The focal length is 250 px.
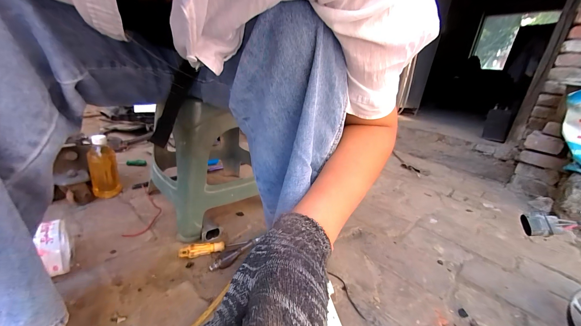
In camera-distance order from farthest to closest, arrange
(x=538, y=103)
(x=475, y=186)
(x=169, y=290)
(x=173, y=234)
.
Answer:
(x=538, y=103) > (x=475, y=186) > (x=173, y=234) > (x=169, y=290)

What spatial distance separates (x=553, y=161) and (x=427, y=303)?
106.2cm

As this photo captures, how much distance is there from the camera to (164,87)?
45.5 cm

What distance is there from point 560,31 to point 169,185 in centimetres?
196.8

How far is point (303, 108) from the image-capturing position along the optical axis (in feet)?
0.785

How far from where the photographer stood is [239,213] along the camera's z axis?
0.720 metres

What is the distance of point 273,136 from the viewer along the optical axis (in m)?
0.284

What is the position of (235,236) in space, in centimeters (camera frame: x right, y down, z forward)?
(-14.1, 18.9, 62.8)

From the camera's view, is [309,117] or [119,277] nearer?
[309,117]

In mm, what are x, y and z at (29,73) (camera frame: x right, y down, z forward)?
(-214, -74, 202)

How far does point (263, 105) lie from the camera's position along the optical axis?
0.888ft

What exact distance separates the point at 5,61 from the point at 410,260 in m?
0.751

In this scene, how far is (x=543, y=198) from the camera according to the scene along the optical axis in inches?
41.00

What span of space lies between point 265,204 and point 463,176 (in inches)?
50.59

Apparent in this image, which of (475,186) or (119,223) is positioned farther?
(475,186)

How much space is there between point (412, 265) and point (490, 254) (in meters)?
0.255

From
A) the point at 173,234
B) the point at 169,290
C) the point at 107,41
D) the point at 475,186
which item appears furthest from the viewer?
the point at 475,186

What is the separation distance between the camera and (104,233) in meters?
0.579

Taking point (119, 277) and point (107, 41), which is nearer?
point (107, 41)

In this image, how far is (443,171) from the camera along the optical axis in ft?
4.402

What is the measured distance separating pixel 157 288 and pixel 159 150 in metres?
0.406

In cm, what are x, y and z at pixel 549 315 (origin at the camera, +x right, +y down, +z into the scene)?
(51.7, 30.6, 49.0)

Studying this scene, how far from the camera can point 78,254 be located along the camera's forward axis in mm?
506
